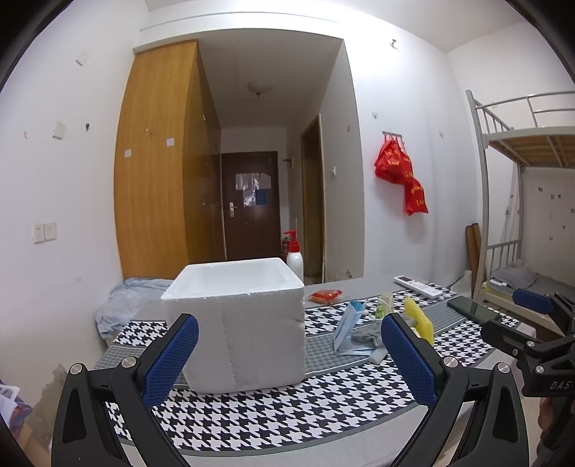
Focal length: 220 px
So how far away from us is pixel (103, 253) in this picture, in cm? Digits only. 110.1
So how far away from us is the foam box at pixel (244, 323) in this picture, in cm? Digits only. 26.0
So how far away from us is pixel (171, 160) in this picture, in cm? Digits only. 128.8
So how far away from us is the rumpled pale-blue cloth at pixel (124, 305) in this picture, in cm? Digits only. 103.8
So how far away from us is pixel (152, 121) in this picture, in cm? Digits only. 119.0
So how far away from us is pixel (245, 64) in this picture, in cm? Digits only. 166.2
